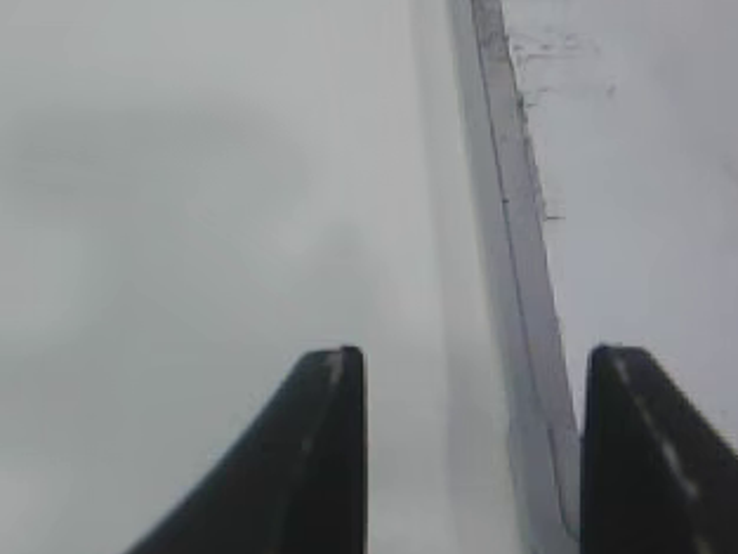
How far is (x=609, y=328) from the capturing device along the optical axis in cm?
34.2

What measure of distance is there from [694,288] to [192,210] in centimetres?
16.1

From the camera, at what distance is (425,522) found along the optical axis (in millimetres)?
323

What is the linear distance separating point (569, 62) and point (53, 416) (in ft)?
0.660

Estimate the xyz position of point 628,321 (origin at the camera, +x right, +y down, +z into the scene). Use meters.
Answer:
(0.077, 0.013, 0.343)

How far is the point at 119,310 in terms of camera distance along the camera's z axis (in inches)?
14.36

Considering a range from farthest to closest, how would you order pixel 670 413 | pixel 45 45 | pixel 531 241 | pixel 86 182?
pixel 45 45, pixel 86 182, pixel 531 241, pixel 670 413

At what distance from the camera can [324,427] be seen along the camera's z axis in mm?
100

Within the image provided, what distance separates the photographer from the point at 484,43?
0.404 metres

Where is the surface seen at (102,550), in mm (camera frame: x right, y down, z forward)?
(-70, 71, 327)

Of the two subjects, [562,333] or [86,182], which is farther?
[86,182]

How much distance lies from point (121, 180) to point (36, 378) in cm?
7.2

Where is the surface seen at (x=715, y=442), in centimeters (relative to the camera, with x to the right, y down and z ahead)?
(2.9, 1.4, 9.7)

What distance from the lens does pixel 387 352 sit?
0.351 metres

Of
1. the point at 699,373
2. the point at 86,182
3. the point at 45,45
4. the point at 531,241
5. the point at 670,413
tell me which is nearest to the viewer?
the point at 670,413

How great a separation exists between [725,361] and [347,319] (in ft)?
0.367

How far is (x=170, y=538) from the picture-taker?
86 mm

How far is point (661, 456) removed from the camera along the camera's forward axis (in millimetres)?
94

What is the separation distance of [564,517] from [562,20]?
182mm

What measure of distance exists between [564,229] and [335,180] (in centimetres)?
7.8

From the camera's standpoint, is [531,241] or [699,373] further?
[531,241]

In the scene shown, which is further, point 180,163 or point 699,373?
point 180,163

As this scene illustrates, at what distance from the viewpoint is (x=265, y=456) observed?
9.6 cm
